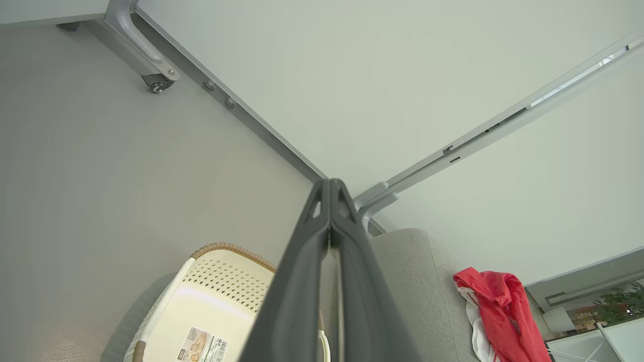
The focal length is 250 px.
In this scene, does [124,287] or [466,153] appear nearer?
[124,287]

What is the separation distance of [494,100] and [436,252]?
1.571 feet

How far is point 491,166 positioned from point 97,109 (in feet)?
3.723

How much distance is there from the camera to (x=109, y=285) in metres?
0.395

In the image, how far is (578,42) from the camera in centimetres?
60.2

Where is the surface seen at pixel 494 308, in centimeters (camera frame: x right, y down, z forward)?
(36.1, 28.5, 50.3)

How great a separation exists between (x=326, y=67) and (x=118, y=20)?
1.707 ft

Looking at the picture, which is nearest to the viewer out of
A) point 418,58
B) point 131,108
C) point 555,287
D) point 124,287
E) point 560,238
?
point 124,287

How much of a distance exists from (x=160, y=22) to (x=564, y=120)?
4.024 ft

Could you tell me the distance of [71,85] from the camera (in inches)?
19.80

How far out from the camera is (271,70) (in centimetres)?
72.7

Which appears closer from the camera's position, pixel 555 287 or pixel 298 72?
pixel 298 72

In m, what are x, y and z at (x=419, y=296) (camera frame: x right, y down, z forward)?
(0.221, 0.282, 0.557)

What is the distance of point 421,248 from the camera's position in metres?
0.661

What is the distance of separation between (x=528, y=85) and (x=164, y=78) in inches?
39.37

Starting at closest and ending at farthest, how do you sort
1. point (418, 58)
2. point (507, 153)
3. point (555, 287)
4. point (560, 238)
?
point (418, 58) < point (507, 153) < point (560, 238) < point (555, 287)

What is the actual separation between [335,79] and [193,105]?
43.2cm

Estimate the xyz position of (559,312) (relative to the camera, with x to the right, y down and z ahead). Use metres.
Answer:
(3.497, 2.064, 3.433)

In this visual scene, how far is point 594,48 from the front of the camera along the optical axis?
23.77 inches

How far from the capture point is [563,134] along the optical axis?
749mm

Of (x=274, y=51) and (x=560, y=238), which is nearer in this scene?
(x=274, y=51)

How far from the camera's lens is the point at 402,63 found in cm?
68.1

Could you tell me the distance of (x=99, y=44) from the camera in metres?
0.600
